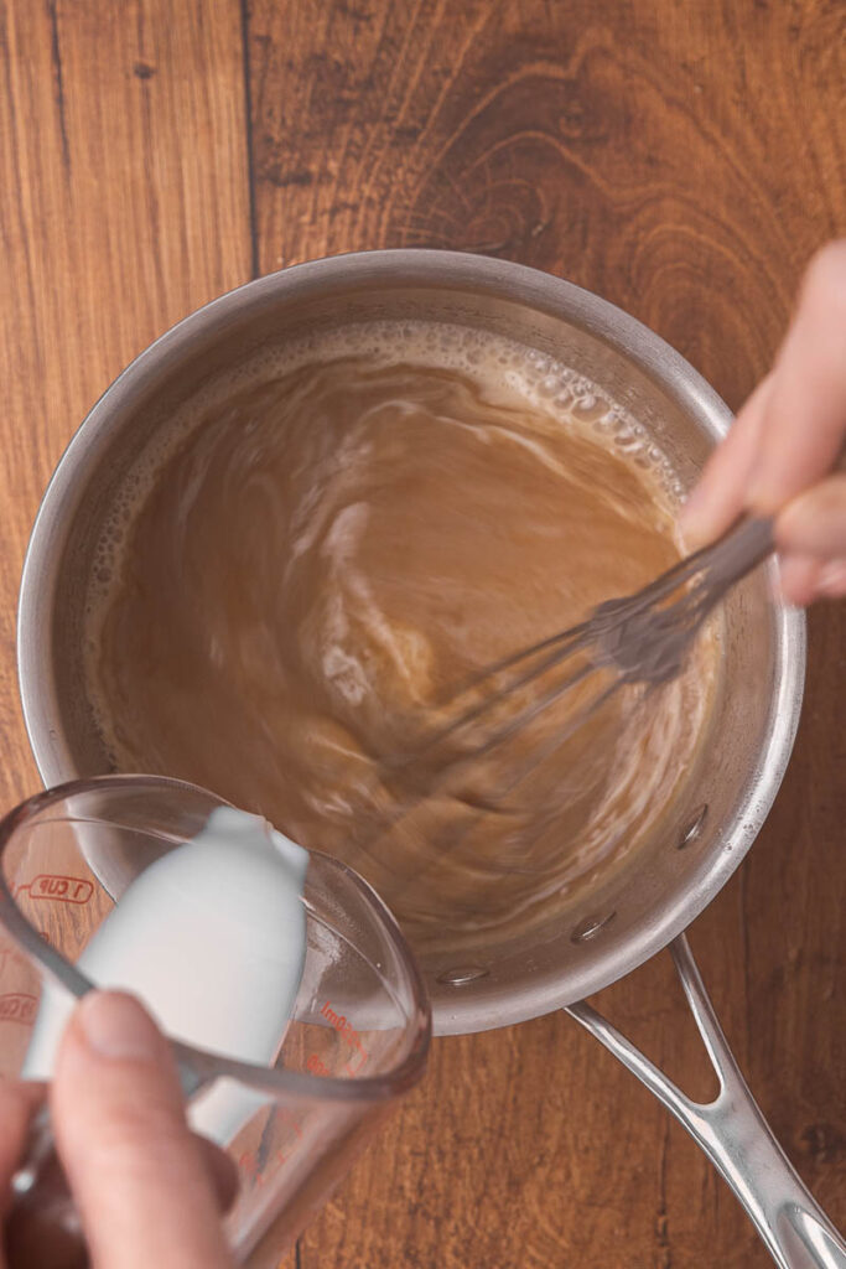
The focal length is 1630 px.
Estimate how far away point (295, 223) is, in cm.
44.2
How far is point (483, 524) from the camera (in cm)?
43.3
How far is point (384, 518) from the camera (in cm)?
43.2
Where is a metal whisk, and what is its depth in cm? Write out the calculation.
Location: (574, 656)
Edges: (403, 786), (772, 538)
Size in the image = sqrt((772 - 403)**2 + (786 - 538)**2) = 445 px
Physical size ~ 11.5 cm
Distance = focal length * physical size / size in the image = 1630 * 11.5 / 445 = 42.1 cm
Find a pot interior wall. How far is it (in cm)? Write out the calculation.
Location: (631, 384)
Edges: (136, 366), (738, 854)
Size in the image = sqrt((738 - 136)**2 + (854 - 366)**2) = 775 px
Physical size ~ 18.6 cm
Distance = focal length * physical size / size in the image = 1630 * 18.6 / 775 = 39.1 cm
